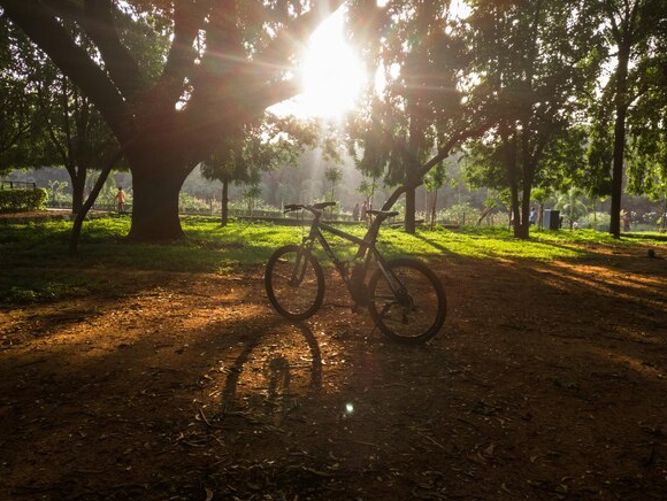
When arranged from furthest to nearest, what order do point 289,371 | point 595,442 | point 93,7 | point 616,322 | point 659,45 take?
point 659,45 → point 93,7 → point 616,322 → point 289,371 → point 595,442

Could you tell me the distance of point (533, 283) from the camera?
26.9 feet

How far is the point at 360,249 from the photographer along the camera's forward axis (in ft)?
14.7

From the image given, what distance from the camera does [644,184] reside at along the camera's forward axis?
23.8 meters

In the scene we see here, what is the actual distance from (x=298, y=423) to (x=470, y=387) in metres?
1.50

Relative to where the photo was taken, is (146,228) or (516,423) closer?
(516,423)

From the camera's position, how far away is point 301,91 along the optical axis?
11.5m

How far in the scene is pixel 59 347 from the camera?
3811 millimetres

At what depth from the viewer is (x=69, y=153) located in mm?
21163

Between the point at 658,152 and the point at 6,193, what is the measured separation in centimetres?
3521

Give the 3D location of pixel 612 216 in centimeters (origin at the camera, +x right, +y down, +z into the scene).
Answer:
(1568, -191, 2252)

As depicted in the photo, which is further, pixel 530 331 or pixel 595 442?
pixel 530 331

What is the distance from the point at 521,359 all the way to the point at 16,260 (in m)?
9.50

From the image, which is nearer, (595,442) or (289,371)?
(595,442)

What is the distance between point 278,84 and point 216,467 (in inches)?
422

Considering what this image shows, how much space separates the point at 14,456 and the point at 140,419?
2.16 feet

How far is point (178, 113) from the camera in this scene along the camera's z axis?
436 inches

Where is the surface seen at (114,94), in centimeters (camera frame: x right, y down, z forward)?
(-598, -425, 1066)

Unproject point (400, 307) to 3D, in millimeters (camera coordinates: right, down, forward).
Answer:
(719, 611, 4269)

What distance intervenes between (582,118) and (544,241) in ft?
21.9

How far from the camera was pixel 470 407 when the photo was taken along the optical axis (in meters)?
2.96

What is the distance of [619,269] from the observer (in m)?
10.7

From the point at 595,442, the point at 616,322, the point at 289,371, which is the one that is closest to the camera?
the point at 595,442
